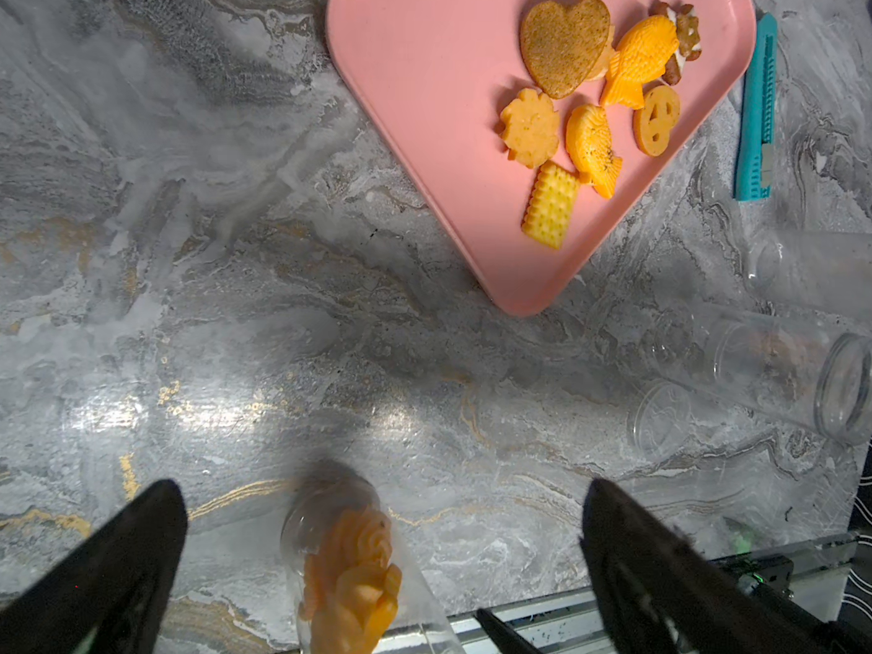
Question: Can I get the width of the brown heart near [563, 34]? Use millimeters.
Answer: Approximately 48 mm

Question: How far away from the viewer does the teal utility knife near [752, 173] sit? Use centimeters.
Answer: Approximately 35.2 cm

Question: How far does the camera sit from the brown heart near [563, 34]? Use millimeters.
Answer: Approximately 244 mm

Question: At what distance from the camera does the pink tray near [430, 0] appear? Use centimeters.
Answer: Approximately 22.9 cm

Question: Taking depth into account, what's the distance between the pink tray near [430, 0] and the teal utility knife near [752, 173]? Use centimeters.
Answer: Approximately 31.7 cm

